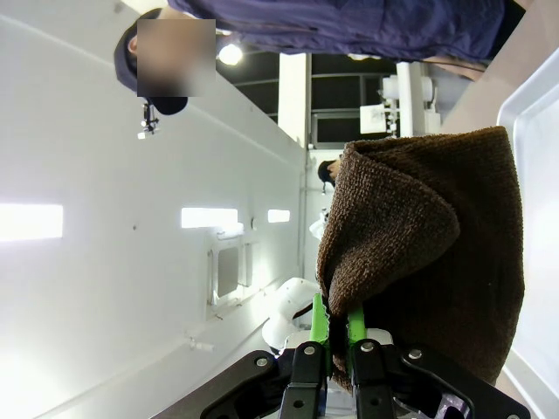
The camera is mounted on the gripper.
**Question:** The spot at pixel (402, 198) and the spot at pixel (221, 117): which one is nearer to the camera?
**Answer:** spot at pixel (402, 198)

**Question:** The spot at pixel (38, 74) and the spot at pixel (458, 289): which one is nearer to the camera?
**Answer:** spot at pixel (458, 289)

**Question:** The spot at pixel (73, 317) and the spot at pixel (32, 364): which one is nearer to the camera?
**Answer:** spot at pixel (32, 364)

**Question:** distance camera the spot at pixel (258, 326)
I need it in metres. Just the number.
**Answer:** 3.92

**Question:** Measure the straight-line distance from the spot at pixel (38, 74) to the spot at pixel (221, 117). I need it in metres. Just the number.
**Answer:** 2.05

**Question:** How far does the spot at pixel (73, 317) sit from the spot at pixel (458, 289)? I need it in metres. Just the number.
**Answer:** 1.92

